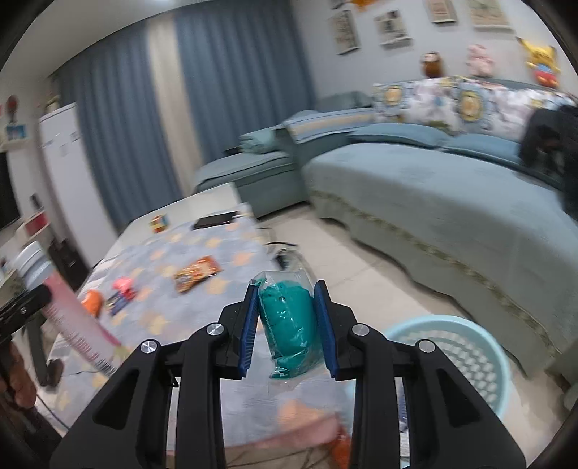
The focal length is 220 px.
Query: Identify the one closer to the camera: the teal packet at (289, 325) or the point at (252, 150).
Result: The teal packet at (289, 325) is closest.
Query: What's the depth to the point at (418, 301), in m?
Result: Somewhere near 0.704 m.
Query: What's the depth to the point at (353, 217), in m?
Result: It's 1.057 m away.
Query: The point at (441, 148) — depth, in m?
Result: The depth is 0.776 m.
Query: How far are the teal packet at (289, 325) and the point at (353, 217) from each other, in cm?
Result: Around 101.6 cm, point to point.
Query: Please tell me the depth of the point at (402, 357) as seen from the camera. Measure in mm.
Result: Maybe 67 mm.
